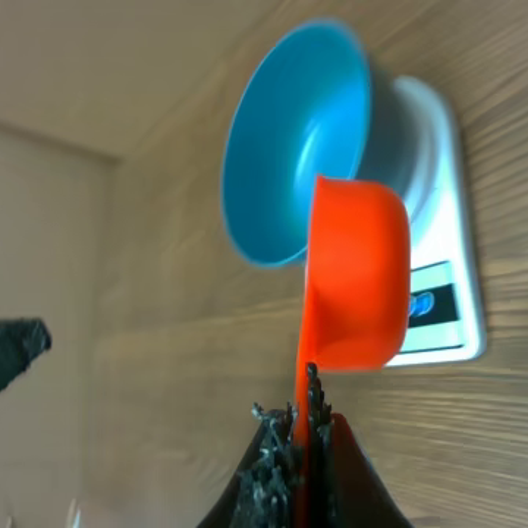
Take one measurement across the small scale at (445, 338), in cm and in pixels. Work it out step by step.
Real size: about 18.0 cm
Opposite edges: (436, 361), (441, 97)
Apparent size = sqrt((441 - 436)^2 + (361 - 97)^2) = 264 px
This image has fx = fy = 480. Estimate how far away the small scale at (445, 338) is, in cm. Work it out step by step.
Depth = focal length * real size / apparent size = 480 * 18.0 / 264 = 32.7 cm
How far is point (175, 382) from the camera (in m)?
0.627
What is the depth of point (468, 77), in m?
0.337
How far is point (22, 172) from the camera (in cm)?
88.6
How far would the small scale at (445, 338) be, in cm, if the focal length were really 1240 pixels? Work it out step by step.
Depth = focal length * real size / apparent size = 1240 * 18.0 / 264 = 84.5 cm
